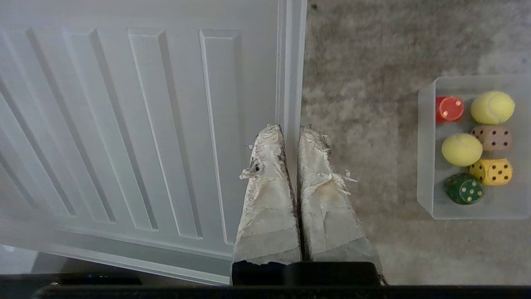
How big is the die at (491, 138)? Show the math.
Actual size ≈ 4.8 cm
Edge pixels: (491, 126), (491, 150)
Size in pixels = 150 - 126 = 24 px
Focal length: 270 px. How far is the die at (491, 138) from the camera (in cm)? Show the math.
Distance = focal length * actual size / size in pixels = 270 * 4.8 / 24 = 54.0 cm
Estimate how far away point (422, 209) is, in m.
0.58
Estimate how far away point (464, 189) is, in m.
0.52
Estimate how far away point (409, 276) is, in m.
0.59
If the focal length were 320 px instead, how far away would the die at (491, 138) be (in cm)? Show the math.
Distance = focal length * actual size / size in pixels = 320 * 4.8 / 24 = 64.0 cm
